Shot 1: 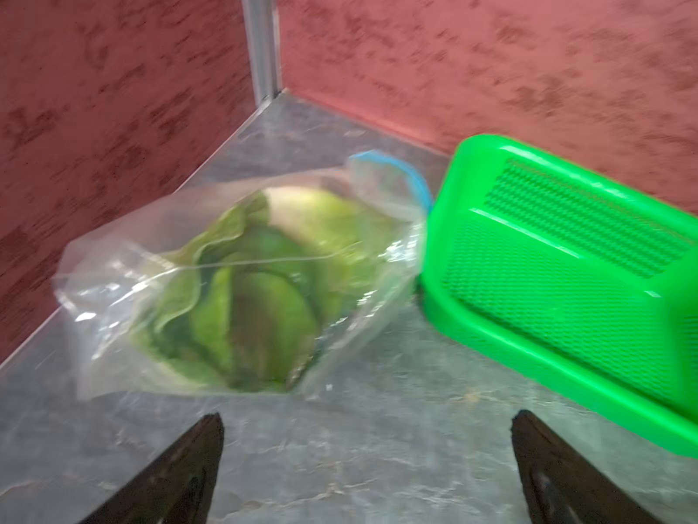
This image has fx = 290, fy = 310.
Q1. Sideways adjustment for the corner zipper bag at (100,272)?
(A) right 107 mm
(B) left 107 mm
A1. (B) left 107 mm

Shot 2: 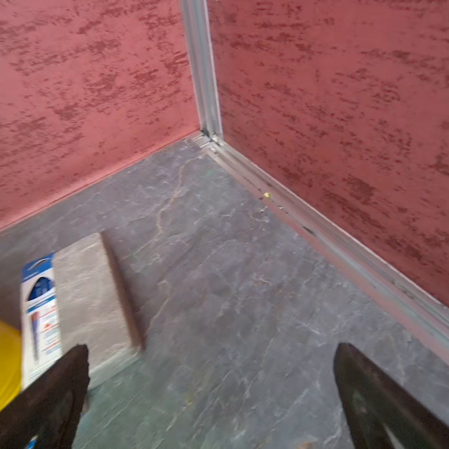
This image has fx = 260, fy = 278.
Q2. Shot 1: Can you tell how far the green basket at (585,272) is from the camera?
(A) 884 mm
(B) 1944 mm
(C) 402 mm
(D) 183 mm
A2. (C) 402 mm

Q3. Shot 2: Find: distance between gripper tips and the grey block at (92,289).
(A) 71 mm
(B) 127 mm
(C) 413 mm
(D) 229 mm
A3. (D) 229 mm

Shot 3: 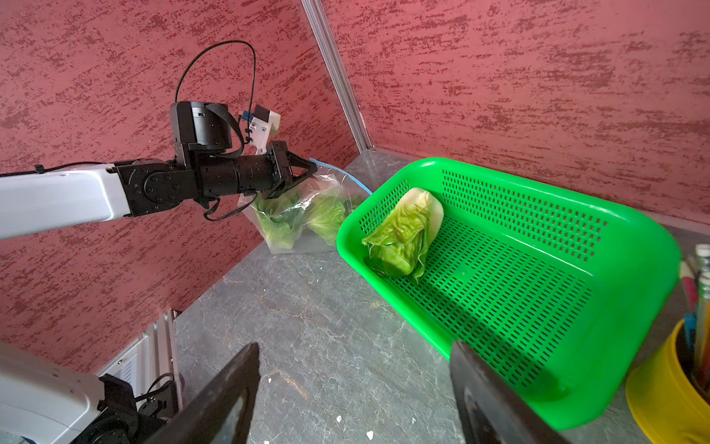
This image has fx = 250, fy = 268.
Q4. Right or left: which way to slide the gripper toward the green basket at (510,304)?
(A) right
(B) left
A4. (A) right

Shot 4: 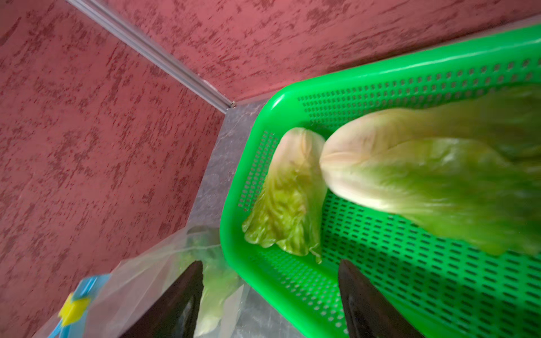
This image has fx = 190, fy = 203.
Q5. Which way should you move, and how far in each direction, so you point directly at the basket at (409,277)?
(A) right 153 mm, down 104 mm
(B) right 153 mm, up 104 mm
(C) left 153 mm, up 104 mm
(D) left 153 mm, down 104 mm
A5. (A) right 153 mm, down 104 mm

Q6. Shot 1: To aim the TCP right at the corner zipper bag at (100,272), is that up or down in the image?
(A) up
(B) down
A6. (A) up

